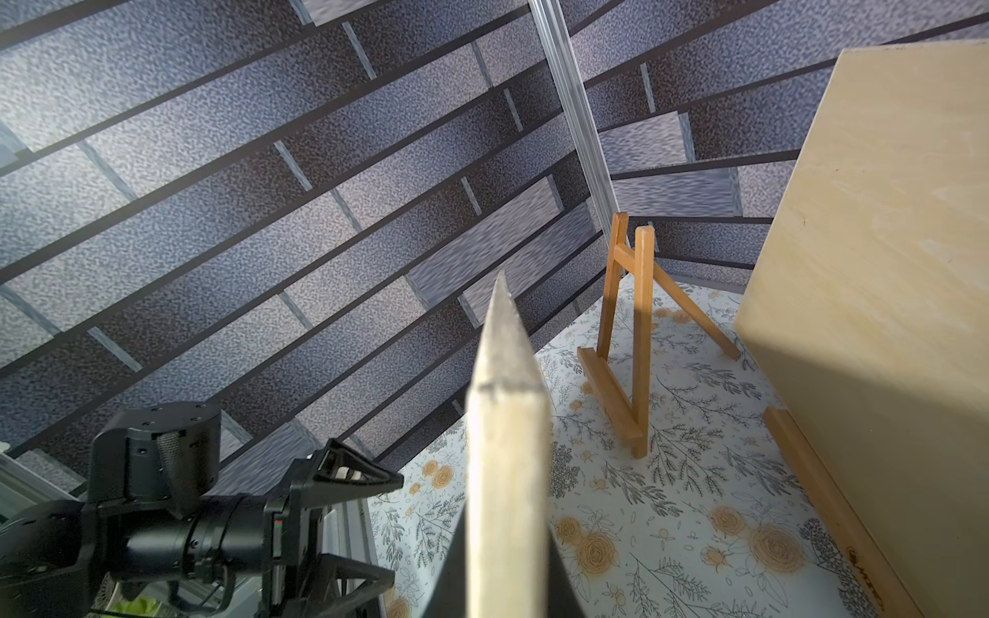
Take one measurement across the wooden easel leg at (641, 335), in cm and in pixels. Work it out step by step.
Actual span ≈ 27.2 cm
Edge pixels: (637, 458), (645, 226)
Apparent span = sqrt((645 - 637)^2 + (458 - 226)^2) = 232 px
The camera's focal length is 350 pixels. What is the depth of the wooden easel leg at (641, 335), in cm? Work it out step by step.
Distance from the camera = focal length * actual span / apparent span = 350 * 27.2 / 232 = 41.0 cm
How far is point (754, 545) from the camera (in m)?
0.34
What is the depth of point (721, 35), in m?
0.47
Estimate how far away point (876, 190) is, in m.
0.29
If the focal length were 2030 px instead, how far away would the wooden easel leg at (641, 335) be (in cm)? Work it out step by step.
Distance from the camera = focal length * actual span / apparent span = 2030 * 27.2 / 232 = 238.0 cm
